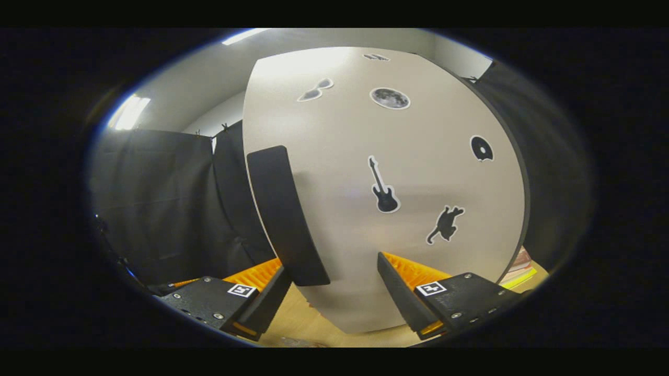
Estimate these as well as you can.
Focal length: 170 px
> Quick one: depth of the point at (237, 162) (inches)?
37.9
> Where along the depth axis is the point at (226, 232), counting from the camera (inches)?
35.0
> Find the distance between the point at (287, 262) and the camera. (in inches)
4.6
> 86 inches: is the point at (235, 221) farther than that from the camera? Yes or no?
no
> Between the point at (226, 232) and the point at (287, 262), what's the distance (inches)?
41.5
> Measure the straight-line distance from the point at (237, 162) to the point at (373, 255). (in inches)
43.7
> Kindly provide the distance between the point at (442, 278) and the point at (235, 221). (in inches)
44.4
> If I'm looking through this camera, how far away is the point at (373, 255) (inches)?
5.9
